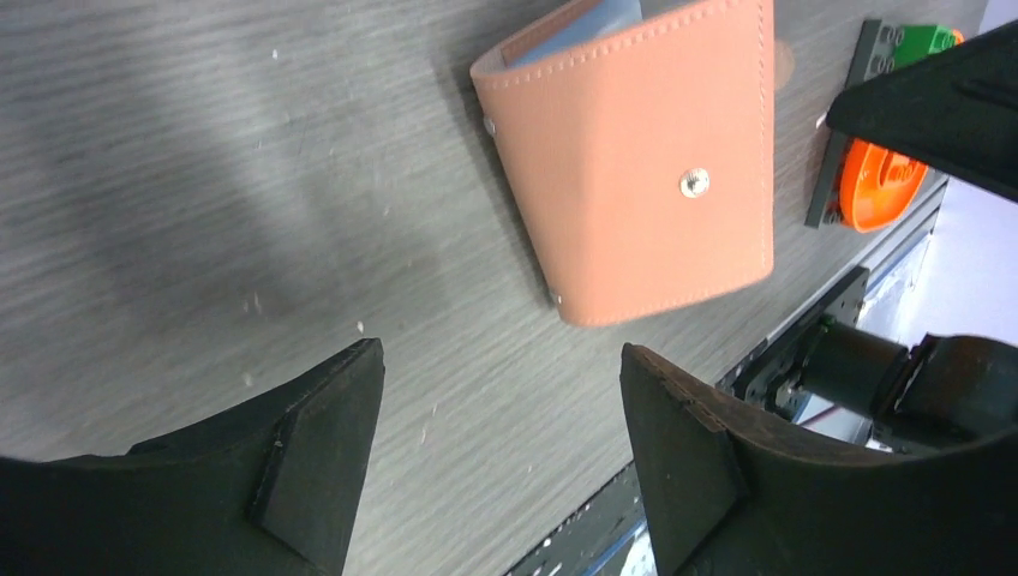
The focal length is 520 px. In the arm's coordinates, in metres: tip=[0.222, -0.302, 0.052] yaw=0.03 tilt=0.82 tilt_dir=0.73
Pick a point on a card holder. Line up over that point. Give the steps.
Card holder: at (630, 119)
Where the gripper would land: (428, 311)
Offset right in the picture ≈ 0.044 m
Offset up in the picture ≈ 0.063 m
Picture right, in the arm's axes = (cos(yaw), sin(yaw)) = (cos(0.03), sin(0.03)) = (1.000, 0.030)
Picture up, in the arm's axes = (-sin(yaw), cos(yaw)) = (-0.030, 1.000)
Move = offset right × picture right + offset up × picture up = 0.044 × (1.000, 0.030) + 0.063 × (-0.030, 1.000) = (0.042, 0.064) m
Goal = tip + move = (0.222, -0.302) + (0.042, 0.064) = (0.264, -0.238) m
Length of the move = √(0.042² + 0.064²) = 0.077 m
Lined up before moving (within 0.02 m)? 0.077 ≥ 0.02, so no
